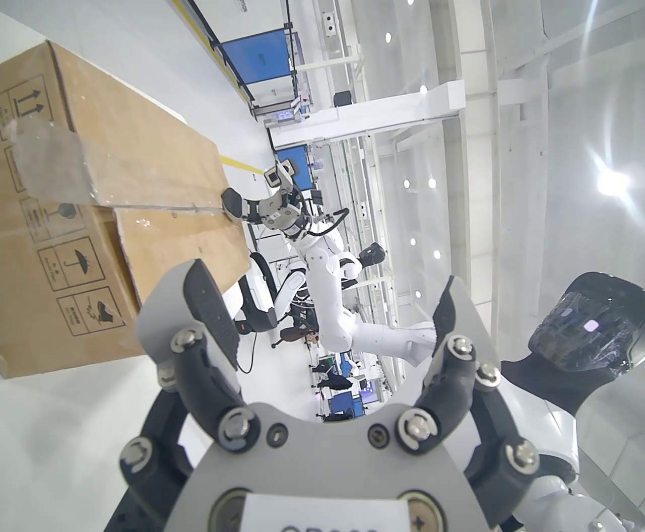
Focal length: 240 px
the surface at (x=544, y=187) depth value ... 561 centimeters
the surface at (x=103, y=228) depth value ... 17 centimeters
the surface at (x=329, y=115) depth value ... 622 centimeters
the surface at (x=292, y=378) depth value ... 379 centimeters
the surface at (x=126, y=299) depth value ... 17 centimeters
the surface at (x=496, y=317) depth value ... 730 centimeters
the surface at (x=292, y=378)–the surface at (x=544, y=187) distance ... 717 centimeters
the surface at (x=338, y=29) depth (from camera) ... 571 centimeters
